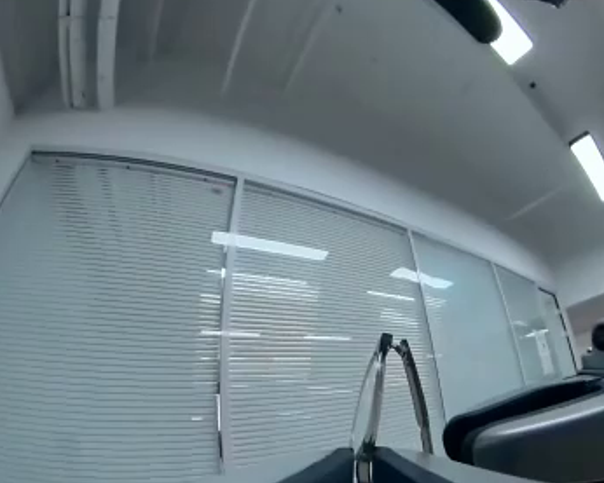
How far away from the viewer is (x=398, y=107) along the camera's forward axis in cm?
220.3

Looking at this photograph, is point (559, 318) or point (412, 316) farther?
point (559, 318)

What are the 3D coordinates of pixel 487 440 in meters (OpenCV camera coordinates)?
(0.066, 0.069, 0.061)

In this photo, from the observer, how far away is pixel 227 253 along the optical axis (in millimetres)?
1150

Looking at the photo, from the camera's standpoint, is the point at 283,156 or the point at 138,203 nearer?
the point at 138,203

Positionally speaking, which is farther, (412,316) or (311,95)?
(311,95)

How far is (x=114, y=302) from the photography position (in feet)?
2.890

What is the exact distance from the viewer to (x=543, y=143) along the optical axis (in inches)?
83.34

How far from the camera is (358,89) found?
2137 mm

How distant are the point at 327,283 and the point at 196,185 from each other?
30.58 inches

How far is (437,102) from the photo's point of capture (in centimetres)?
212.2

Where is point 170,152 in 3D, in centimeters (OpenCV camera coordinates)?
(-65.9, -46.4, 134.9)

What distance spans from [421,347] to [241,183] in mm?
1265

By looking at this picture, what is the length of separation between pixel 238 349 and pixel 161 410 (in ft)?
1.122

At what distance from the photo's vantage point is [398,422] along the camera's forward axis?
936mm

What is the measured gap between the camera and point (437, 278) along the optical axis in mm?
1589

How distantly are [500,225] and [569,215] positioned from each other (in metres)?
1.404
